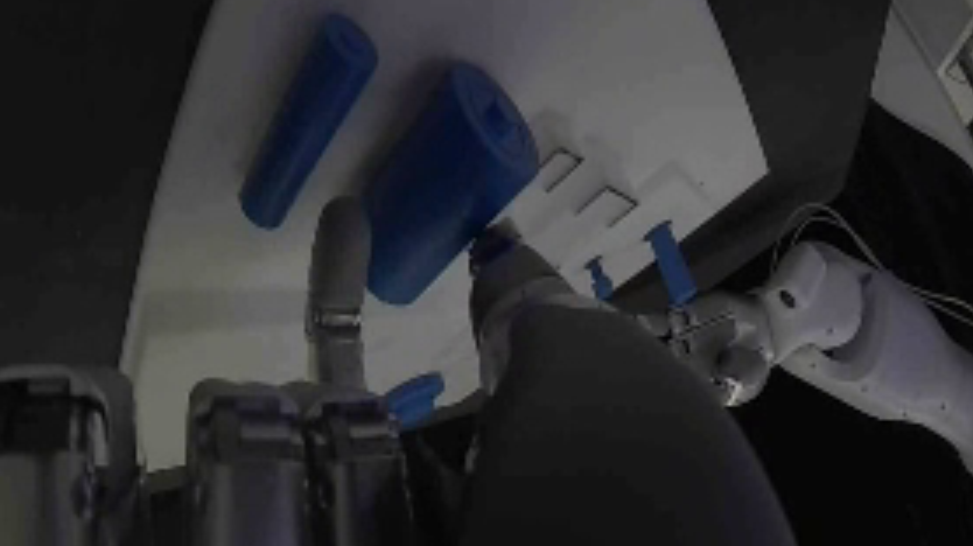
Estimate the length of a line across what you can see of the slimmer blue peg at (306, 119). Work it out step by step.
Actual span ~ 4.7 cm
Edges: (250, 218), (359, 26)
Span in the image = sqrt((359 - 250)**2 + (218 - 26)**2) = 221 px
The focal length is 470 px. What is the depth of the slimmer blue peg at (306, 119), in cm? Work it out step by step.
Depth = focal length * actual span / span in the image = 470 * 4.7 / 221 = 10.0 cm
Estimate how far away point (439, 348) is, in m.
0.336
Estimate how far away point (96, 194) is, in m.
0.102
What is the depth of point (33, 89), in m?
0.073
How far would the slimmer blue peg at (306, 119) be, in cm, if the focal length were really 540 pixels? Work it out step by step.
Depth = focal length * actual span / span in the image = 540 * 4.7 / 221 = 11.5 cm
